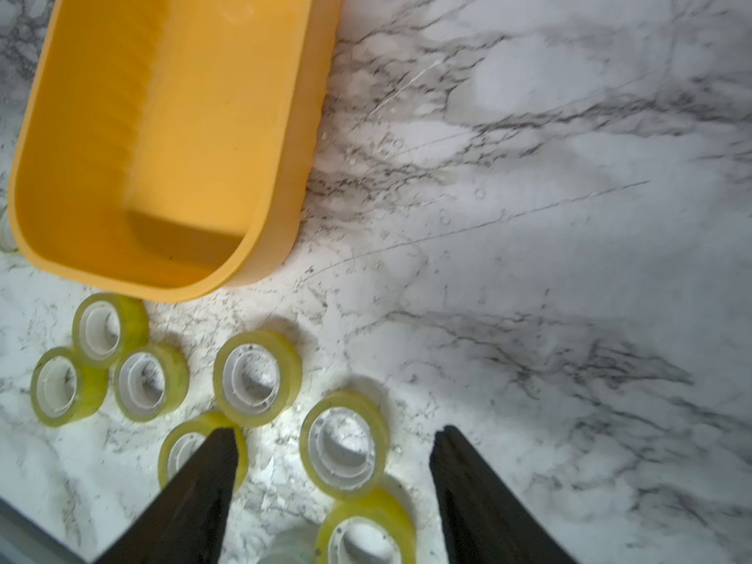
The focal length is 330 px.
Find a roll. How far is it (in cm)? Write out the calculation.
Location: (256, 370)
Edge pixels: (213, 386), (301, 369)
Size in the image = sqrt((301 - 213)^2 + (386 - 369)^2) = 90 px
Real size ≈ 5.2 cm
Distance = focal length * real size / size in the image = 330 * 5.2 / 90 = 19.1 cm
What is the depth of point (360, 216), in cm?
19.7
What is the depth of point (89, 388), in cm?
21.9
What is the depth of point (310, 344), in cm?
19.6
